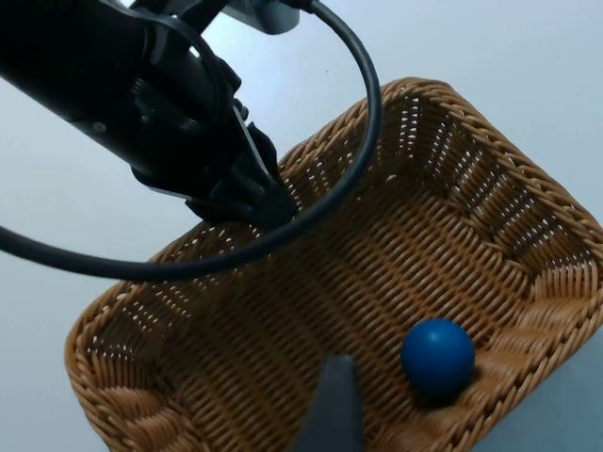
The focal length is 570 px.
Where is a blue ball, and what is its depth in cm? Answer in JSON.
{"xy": [438, 352], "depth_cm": 33.5}
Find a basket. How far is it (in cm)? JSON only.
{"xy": [455, 230], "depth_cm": 40.4}
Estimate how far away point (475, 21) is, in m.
0.48
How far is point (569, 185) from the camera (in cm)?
42.3
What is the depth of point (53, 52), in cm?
21.1
